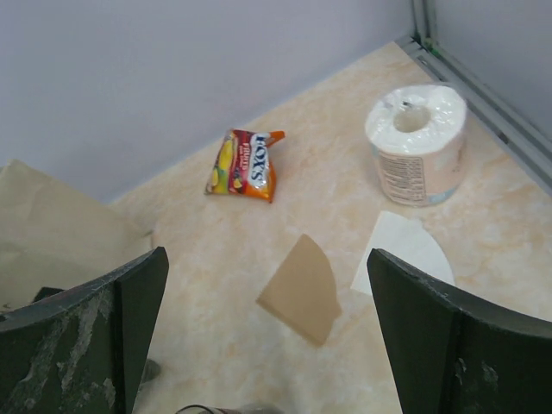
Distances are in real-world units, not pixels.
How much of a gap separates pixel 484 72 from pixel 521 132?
0.127 metres

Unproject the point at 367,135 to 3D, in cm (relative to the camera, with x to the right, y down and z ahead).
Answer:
(10.6, -8.6, 39.0)

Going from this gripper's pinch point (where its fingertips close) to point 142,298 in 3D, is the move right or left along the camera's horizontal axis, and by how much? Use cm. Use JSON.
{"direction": "left", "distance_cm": 4.4}

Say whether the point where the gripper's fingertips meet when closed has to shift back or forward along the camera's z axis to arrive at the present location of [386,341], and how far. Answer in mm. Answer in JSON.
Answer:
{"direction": "back", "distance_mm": 22}

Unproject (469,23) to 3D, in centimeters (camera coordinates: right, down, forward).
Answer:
(28.1, -27.0, 48.4)

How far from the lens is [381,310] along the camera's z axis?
0.133 meters

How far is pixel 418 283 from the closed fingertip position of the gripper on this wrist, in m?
0.067

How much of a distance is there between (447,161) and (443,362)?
0.328m

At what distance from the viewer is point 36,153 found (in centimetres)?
65.4

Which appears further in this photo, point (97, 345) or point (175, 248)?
point (175, 248)

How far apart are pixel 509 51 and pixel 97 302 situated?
53.5 centimetres

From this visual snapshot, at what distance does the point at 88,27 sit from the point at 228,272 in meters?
0.432

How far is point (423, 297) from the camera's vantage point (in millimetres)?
97

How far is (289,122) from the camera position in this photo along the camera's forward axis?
63.7cm

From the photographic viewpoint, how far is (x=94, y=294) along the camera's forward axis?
91 mm

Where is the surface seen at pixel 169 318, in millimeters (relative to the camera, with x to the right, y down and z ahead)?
(-166, 170, 524)

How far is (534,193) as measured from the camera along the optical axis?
383 mm

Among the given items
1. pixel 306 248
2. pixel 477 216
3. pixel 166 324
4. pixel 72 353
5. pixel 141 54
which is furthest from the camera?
pixel 141 54

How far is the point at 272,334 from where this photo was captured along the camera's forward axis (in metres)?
0.436

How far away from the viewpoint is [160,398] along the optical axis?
18.09 inches

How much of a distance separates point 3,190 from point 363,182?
18.89 inches

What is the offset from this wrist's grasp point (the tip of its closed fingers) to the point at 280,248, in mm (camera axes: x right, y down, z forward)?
(11, 37, 351)

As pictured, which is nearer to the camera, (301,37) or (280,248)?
(280,248)

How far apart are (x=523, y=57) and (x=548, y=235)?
0.222 meters

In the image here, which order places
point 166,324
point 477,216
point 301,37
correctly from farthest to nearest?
1. point 301,37
2. point 166,324
3. point 477,216

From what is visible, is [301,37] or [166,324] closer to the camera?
[166,324]

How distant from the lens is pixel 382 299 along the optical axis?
132 millimetres
